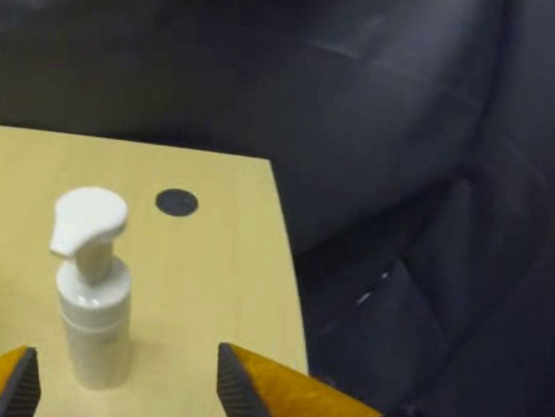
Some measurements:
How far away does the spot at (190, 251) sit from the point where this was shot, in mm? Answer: Roughly 462 mm
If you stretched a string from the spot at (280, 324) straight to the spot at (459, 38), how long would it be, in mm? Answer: Roughly 568 mm
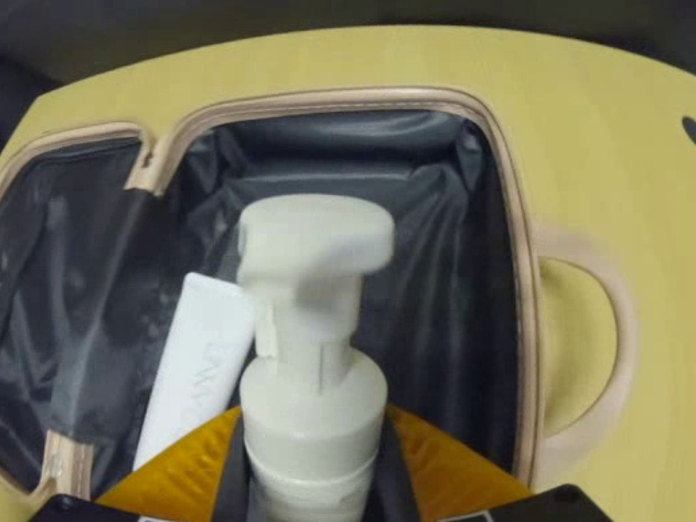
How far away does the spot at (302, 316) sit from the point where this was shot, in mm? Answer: Roughly 90 mm
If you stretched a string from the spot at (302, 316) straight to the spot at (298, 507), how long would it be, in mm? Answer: Roughly 70 mm
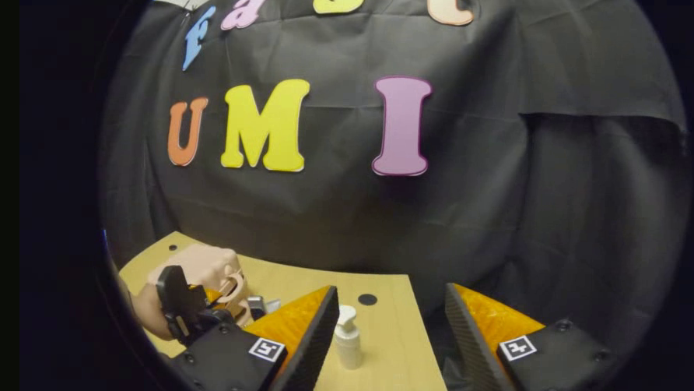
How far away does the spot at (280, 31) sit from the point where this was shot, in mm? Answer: Roughly 691 mm
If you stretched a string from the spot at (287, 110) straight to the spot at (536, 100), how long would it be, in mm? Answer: Roughly 798 mm
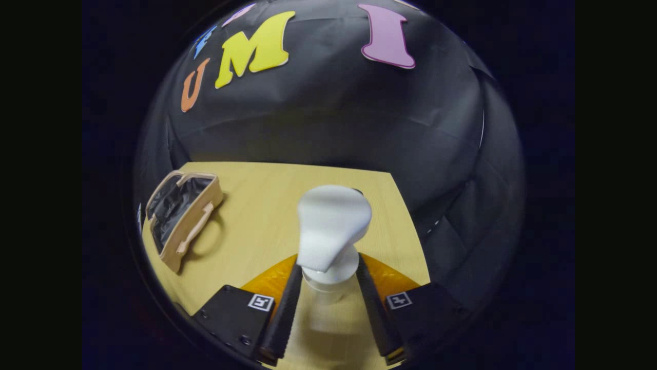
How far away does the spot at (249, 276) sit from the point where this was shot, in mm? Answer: Roughly 236 mm
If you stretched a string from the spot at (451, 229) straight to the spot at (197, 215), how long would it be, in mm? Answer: Roughly 923 mm
